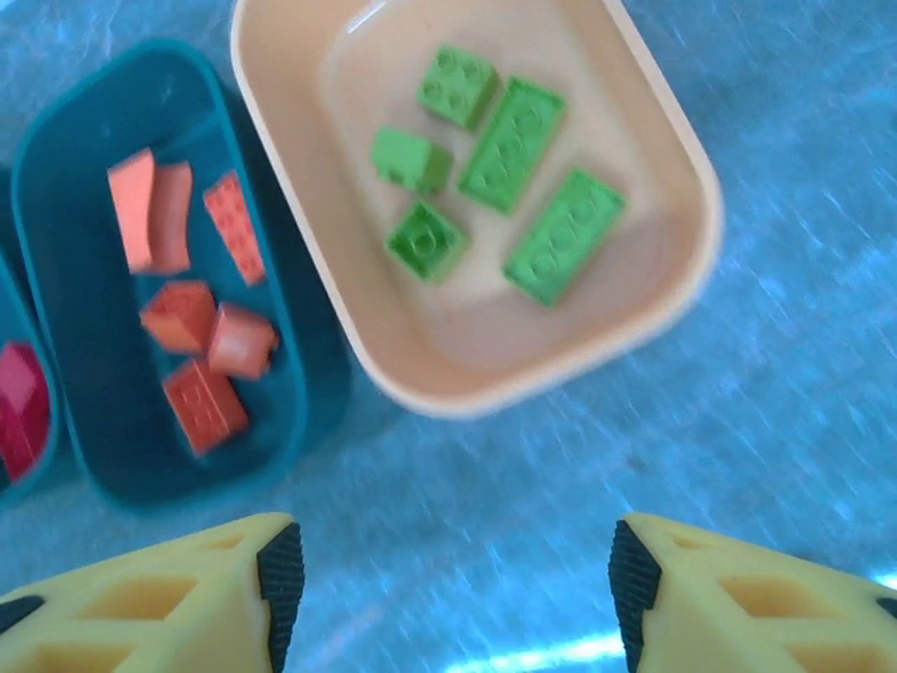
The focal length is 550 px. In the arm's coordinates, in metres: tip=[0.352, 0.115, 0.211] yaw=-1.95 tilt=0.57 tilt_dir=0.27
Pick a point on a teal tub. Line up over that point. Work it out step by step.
Teal tub: pixel (105, 372)
Going straight down, the gripper lands at: (597, 398)
Offset right in the picture ≈ -0.292 m
Offset up in the picture ≈ 0.009 m
Picture right, in the arm's axes = (cos(yaw), sin(yaw)) = (cos(-1.95), sin(-1.95)) = (-0.370, -0.929)
Picture up, in the arm's axes = (-sin(yaw), cos(yaw)) = (0.929, -0.370)
Move = offset right × picture right + offset up × picture up = -0.292 × (-0.370, -0.929) + 0.009 × (0.929, -0.370) = (0.116, 0.268) m
Target = tip + move = (0.352, 0.115) + (0.116, 0.268) = (0.468, 0.383) m
Distance to move = √(0.116² + 0.268²) = 0.292 m
Lined up before moving (within 0.02 m)? 0.292 ≥ 0.02, so no
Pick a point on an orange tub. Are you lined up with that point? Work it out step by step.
Orange tub: pixel (449, 351)
Going straight down, the gripper lands at: (597, 398)
Offset right in the picture ≈ -0.077 m
Offset up in the picture ≈ 0.023 m
Picture right, in the arm's axes = (cos(yaw), sin(yaw)) = (cos(-1.95), sin(-1.95)) = (-0.370, -0.929)
Picture up, in the arm's axes = (-sin(yaw), cos(yaw)) = (0.929, -0.370)
Move = offset right × picture right + offset up × picture up = -0.077 × (-0.370, -0.929) + 0.023 × (0.929, -0.370) = (0.050, 0.063) m
Target = tip + move = (0.352, 0.115) + (0.050, 0.063) = (0.402, 0.178) m
Distance to move = √(0.050² + 0.063²) = 0.080 m
Lined up (within 0.02 m)? 0.080 ≥ 0.02, so no
